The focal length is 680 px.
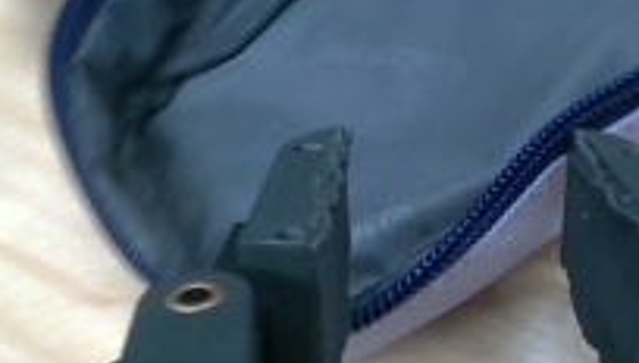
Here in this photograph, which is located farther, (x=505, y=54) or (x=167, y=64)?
(x=167, y=64)

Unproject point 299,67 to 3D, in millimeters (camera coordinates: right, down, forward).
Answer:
(-5, -29, 173)

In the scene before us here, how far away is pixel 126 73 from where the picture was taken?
0.606 feet

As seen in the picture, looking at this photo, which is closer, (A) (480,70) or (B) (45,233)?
(A) (480,70)

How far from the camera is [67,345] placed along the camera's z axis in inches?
6.38

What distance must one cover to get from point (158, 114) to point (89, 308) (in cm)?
5.1

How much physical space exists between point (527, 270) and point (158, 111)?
104mm

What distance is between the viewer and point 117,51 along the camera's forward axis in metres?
0.184

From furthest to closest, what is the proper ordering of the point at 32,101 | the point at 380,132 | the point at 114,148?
the point at 32,101
the point at 114,148
the point at 380,132

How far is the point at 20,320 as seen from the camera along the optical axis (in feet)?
0.555

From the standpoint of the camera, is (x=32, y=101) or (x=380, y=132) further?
(x=32, y=101)

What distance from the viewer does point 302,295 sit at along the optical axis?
7.3 cm

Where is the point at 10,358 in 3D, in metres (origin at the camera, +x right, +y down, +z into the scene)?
(-0.069, 0.040, 0.165)

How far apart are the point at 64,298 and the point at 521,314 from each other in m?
0.105

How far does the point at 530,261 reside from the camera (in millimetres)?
128

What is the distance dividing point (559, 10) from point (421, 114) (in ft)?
0.141

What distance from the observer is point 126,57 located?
185mm

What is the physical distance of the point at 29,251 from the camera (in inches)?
7.03

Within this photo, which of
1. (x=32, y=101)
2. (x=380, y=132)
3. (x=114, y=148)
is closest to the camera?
(x=380, y=132)

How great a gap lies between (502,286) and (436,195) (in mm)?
22

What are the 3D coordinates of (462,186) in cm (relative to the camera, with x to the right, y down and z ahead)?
(2.8, 0.1, 13.1)

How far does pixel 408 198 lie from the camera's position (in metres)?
0.136
